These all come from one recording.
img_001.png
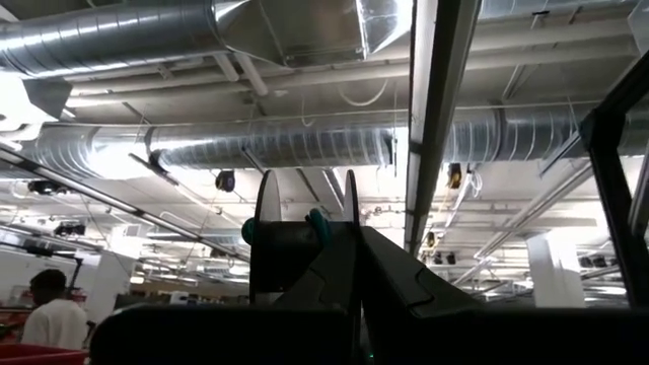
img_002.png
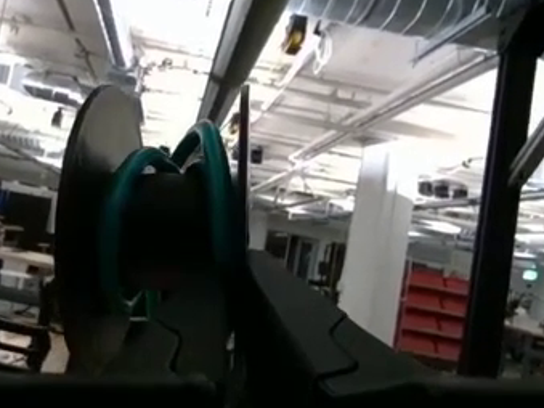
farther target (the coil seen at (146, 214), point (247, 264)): The coil seen at (146, 214).
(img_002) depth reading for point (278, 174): 5.8 m.
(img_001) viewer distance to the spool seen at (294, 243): 0.1 m.
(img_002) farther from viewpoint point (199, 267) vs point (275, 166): Point (275, 166).
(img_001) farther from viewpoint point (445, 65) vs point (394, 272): Point (445, 65).
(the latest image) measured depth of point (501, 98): 0.7 m.
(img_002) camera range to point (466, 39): 2.9 m.
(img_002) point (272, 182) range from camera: 5.8 m.
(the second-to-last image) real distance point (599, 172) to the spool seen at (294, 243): 0.7 m.
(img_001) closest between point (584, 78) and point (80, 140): Point (584, 78).
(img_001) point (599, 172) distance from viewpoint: 0.6 m.
